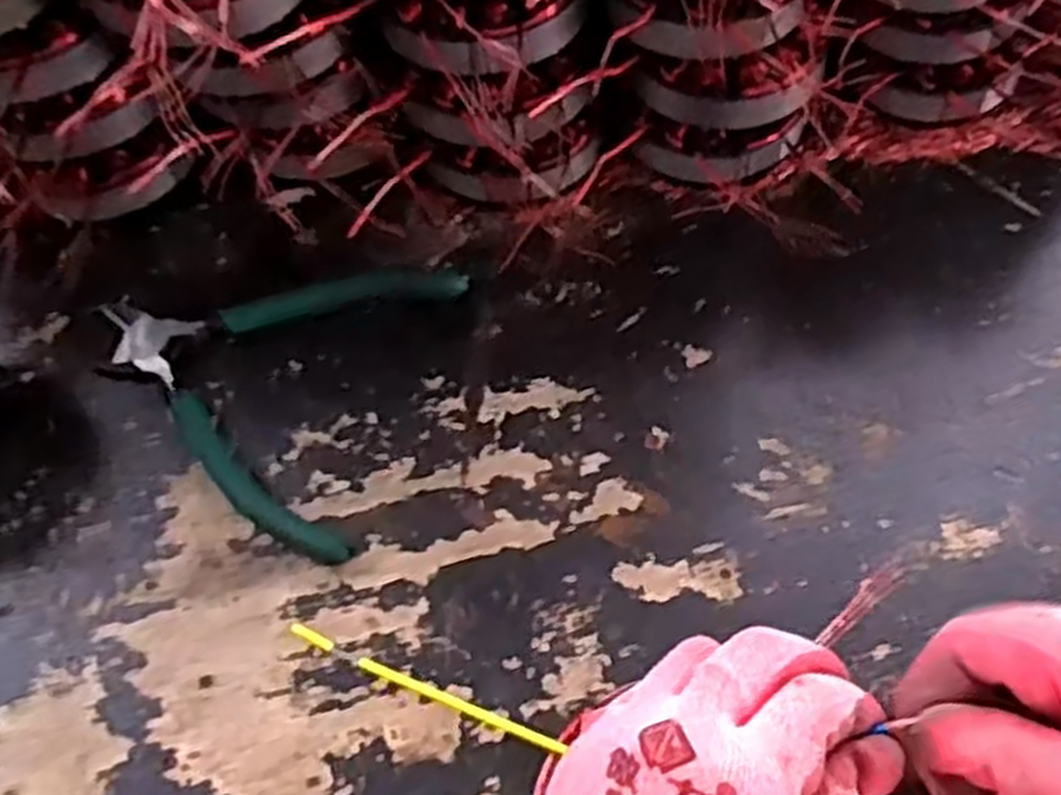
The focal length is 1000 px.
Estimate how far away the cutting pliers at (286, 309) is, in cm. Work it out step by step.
Edge pixels: (113, 360), (470, 284)
Actual size parallel to the image plane ~ 14.7 cm
Size in pixels = sqrt((470 - 113)**2 + (360 - 284)**2) = 365 px
Depth = focal length * actual size / size in pixels = 1000 * 14.7 / 365 = 40.3 cm
